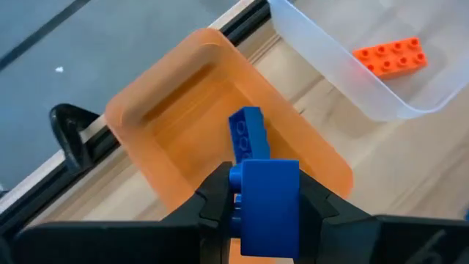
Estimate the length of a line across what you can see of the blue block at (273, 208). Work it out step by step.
Real span ≈ 1.9 cm
Edges: (241, 208), (298, 208)
Span in the image = 298 - 241 = 57 px
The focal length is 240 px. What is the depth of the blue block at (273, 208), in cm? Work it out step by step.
Depth = focal length * real span / span in the image = 240 * 1.9 / 57 = 8.0 cm
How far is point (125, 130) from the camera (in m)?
0.229
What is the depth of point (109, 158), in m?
0.266
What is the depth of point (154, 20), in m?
1.205
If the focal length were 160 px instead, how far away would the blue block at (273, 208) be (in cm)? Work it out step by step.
Depth = focal length * real span / span in the image = 160 * 1.9 / 57 = 5.3 cm
